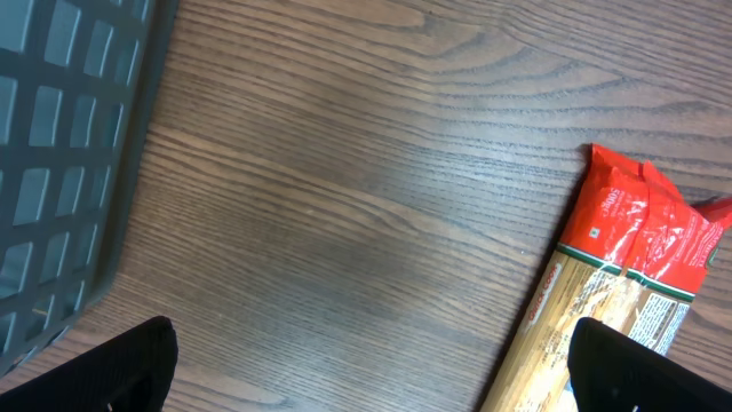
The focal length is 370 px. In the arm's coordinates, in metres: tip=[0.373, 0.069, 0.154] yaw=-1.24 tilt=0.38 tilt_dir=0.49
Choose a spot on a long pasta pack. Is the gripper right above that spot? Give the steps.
Long pasta pack: pixel (636, 247)
Spot straight below the gripper: (381, 238)
Gap right in the picture ≈ 0.151 m
Gap up in the picture ≈ 0.002 m
Picture right, in the arm's axes = (cos(yaw), sin(yaw)) = (cos(-1.24), sin(-1.24)) = (0.325, -0.946)
Picture up, in the arm's axes = (-sin(yaw), cos(yaw)) = (0.946, 0.325)
Move = gap right × picture right + gap up × picture up = 0.151 × (0.325, -0.946) + 0.002 × (0.946, 0.325) = (0.051, -0.142) m
Target = tip + move = (0.373, 0.069) + (0.051, -0.142) = (0.424, -0.073) m
Distance to move = √(0.051² + (-0.142)²) = 0.151 m
Lined up (within 0.02 m)? 0.151 ≥ 0.02, so no
